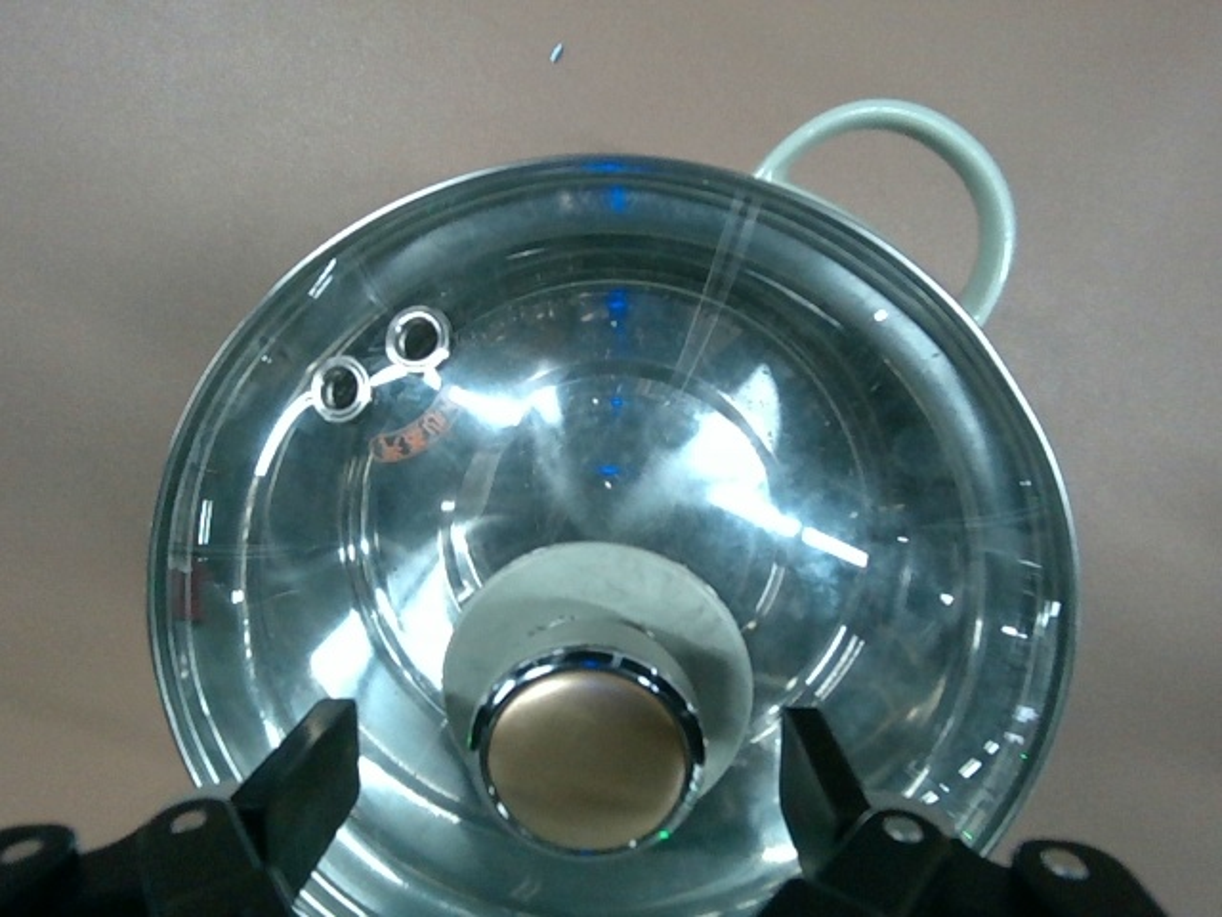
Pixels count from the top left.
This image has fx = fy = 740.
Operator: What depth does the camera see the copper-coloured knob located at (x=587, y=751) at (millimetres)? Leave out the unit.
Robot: 129
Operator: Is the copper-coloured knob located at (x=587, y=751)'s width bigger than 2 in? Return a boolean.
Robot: False
